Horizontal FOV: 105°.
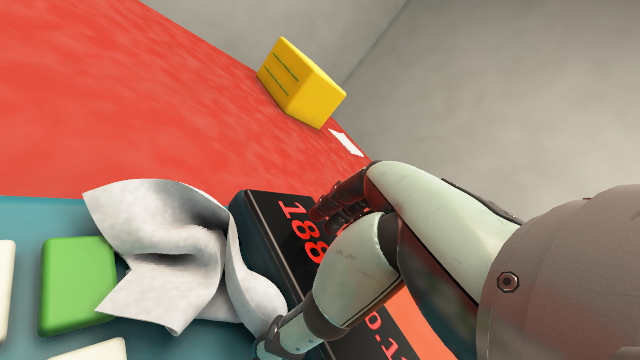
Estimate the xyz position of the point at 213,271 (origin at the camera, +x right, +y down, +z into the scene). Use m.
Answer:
(-0.062, 0.053, 0.145)

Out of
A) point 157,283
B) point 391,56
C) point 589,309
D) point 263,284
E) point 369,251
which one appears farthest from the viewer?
point 391,56

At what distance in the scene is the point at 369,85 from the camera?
291.9 centimetres

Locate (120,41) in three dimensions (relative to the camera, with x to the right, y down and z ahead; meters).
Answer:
(-0.339, -0.235, 0.420)

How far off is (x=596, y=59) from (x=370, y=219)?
2.749 m

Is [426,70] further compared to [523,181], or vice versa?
[426,70]

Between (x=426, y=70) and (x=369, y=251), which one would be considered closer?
(x=369, y=251)

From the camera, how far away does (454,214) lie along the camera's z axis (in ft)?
0.230

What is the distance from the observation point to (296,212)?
0.751 feet

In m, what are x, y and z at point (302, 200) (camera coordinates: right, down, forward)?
(-0.018, 0.021, 0.253)

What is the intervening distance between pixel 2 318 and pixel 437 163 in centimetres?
256.8

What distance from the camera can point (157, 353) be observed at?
0.121 meters

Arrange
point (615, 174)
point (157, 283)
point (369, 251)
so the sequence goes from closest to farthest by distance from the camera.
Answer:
point (369, 251) < point (157, 283) < point (615, 174)

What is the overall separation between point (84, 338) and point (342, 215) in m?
0.162

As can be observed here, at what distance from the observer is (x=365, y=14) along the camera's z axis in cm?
264.0

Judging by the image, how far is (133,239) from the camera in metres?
0.133

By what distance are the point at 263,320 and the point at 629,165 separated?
254.0 cm

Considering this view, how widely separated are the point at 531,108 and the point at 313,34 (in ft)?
6.695

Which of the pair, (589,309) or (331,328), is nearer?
(589,309)

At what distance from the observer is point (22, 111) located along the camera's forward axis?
216 millimetres

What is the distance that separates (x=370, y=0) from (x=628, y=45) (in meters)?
2.036

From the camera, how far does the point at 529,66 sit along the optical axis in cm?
201.8

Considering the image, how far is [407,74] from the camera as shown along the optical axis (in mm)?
2650
